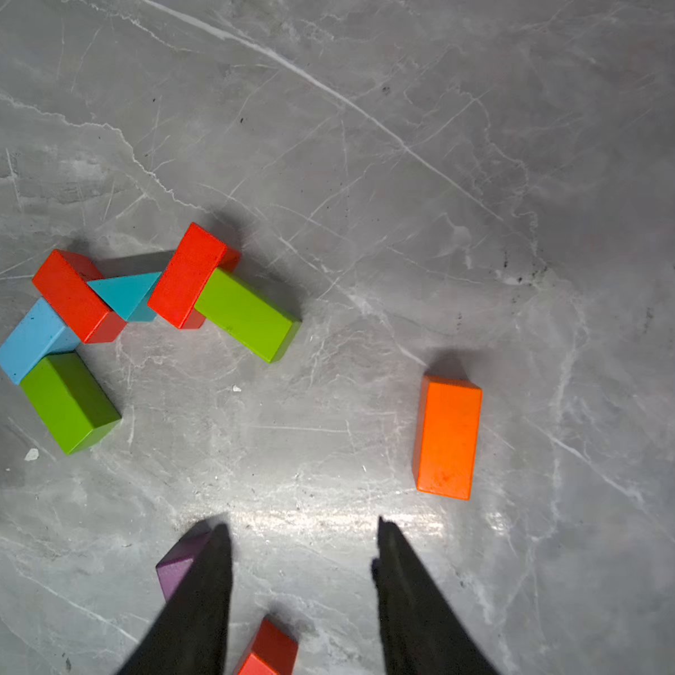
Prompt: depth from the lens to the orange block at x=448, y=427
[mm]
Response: 214 mm

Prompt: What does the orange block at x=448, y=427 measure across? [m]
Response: 0.032 m

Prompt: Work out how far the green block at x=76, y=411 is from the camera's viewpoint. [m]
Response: 0.261 m

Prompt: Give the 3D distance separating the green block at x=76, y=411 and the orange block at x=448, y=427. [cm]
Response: 24.1 cm

